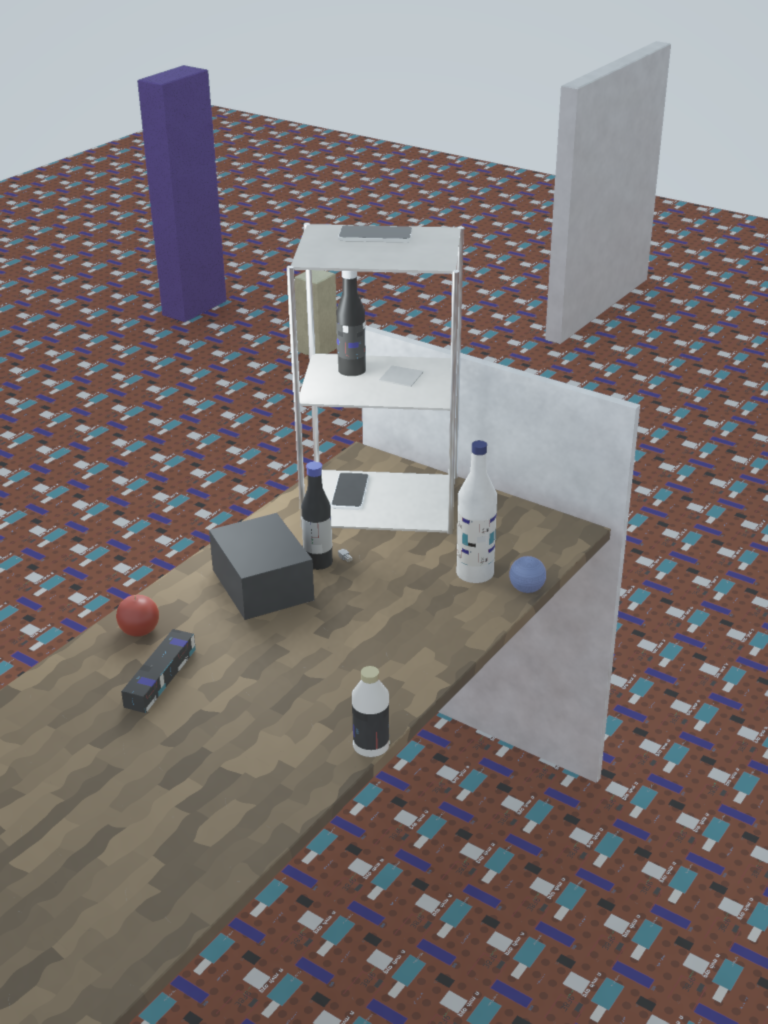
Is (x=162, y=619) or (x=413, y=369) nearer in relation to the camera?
(x=162, y=619)

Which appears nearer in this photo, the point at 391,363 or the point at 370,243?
the point at 370,243

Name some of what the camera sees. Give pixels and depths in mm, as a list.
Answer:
- ball (527, 574): 2617 mm
- bottle (317, 519): 2671 mm

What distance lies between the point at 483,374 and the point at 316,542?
55.5 cm

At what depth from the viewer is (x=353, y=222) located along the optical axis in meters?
6.589

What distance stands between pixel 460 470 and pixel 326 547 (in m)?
0.506

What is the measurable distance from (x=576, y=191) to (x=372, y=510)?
261.1 cm

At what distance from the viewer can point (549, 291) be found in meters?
5.314

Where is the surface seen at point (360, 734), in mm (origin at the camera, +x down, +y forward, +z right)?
(375, 2250, -40)

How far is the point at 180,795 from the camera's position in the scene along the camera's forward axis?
7.207ft

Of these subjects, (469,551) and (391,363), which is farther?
(391,363)

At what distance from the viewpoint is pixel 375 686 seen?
2.210 metres

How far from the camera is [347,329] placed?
2752mm

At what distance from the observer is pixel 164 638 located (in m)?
2.550

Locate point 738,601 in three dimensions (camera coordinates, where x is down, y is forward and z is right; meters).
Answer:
(0.263, 3.924, 1.043)

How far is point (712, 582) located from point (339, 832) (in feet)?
4.866

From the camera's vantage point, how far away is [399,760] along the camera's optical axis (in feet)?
11.063

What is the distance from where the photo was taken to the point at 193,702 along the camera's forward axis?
2392mm
